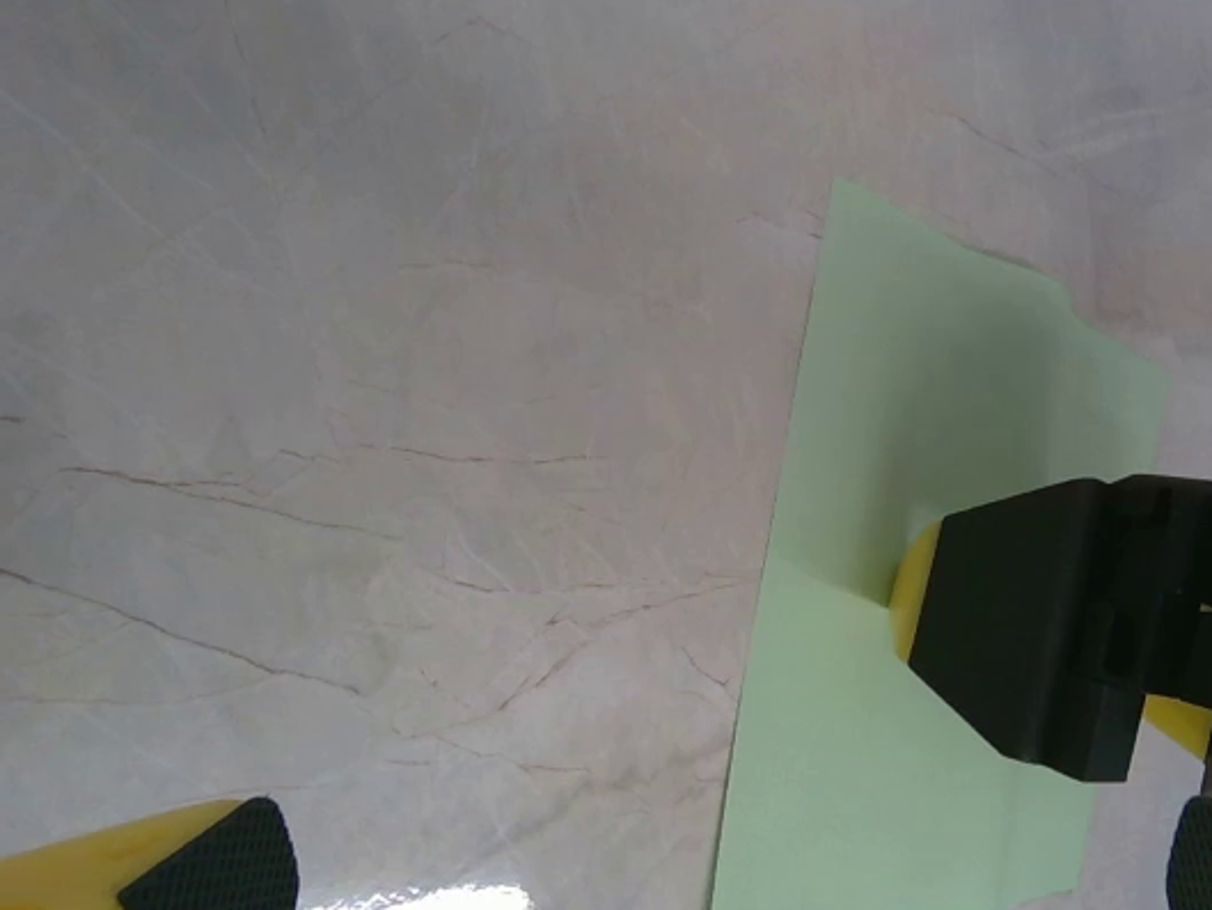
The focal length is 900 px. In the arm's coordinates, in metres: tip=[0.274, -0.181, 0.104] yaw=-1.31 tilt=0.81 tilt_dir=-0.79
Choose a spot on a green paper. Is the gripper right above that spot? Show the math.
Green paper: pixel (954, 388)
Where the gripper would land: (387, 676)
Gap right in the picture ~ 0.162 m
Gap up in the picture ~ 0.054 m
Picture right, in the arm's axes = (cos(yaw), sin(yaw)) = (cos(-1.31), sin(-1.31)) = (0.258, -0.966)
Picture up, in the arm's axes = (-sin(yaw), cos(yaw)) = (0.966, 0.258)
Move = gap right * picture right + gap up * picture up = 0.162 * (0.258, -0.966) + 0.054 * (0.966, 0.258) = (0.094, -0.143) m
New position = tip + move = (0.274, -0.181) + (0.094, -0.143) = (0.368, -0.324) m
Distance to move = sqrt(0.094**2 + (-0.143)**2) = 0.171 m
Lined up (within 0.02 m)? 0.171 >= 0.02, so no
